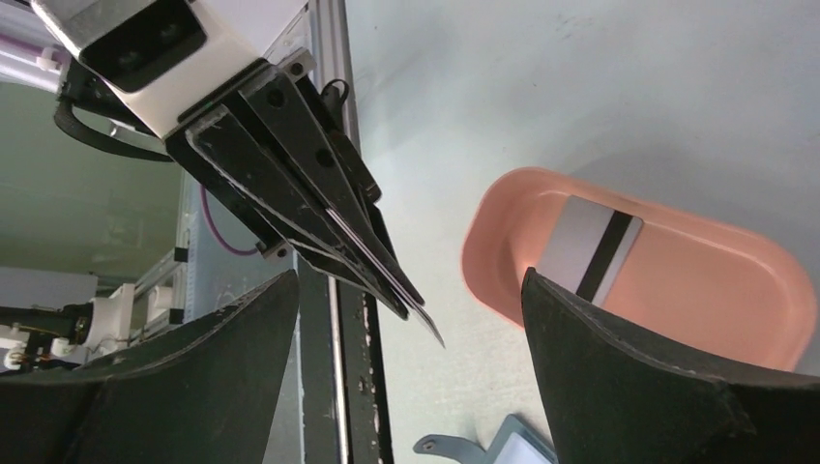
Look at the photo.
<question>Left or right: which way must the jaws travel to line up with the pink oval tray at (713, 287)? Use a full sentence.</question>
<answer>The pink oval tray at (713, 287) is positioned to the gripper's right.</answer>
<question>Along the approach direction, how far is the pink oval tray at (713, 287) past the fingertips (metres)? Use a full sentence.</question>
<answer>The fingertips would come level with the pink oval tray at (713, 287) after a forward move of 0.040 metres.</answer>
